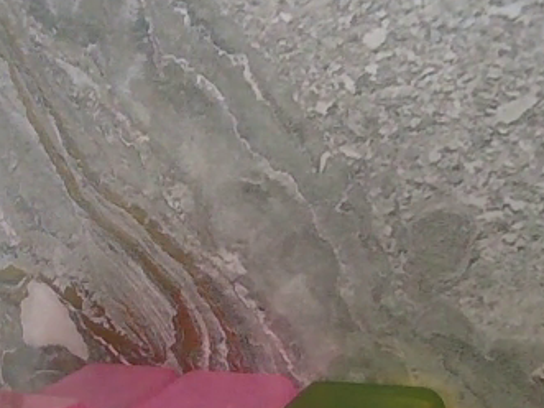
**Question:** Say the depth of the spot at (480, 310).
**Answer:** The distance from the camera to the spot at (480, 310) comes out to 0.095 meters.

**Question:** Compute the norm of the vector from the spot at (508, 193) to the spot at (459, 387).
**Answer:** The estimated distance from the spot at (459, 387) to the spot at (508, 193) is 0.033 meters.

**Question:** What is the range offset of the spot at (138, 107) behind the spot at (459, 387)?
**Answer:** In this image, the spot at (138, 107) is behind the spot at (459, 387) by roughly 0.023 meters.

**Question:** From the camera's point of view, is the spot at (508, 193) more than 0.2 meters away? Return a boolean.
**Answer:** false

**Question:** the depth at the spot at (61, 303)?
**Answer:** The image puts the spot at (61, 303) at a depth of 0.149 meters.

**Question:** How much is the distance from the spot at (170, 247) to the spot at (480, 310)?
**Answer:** The spot at (170, 247) and the spot at (480, 310) are 0.061 meters apart.

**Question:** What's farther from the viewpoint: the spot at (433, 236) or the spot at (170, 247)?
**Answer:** Depth comparison of the spot at (433, 236) and the spot at (170, 247): the farther is the spot at (170, 247).

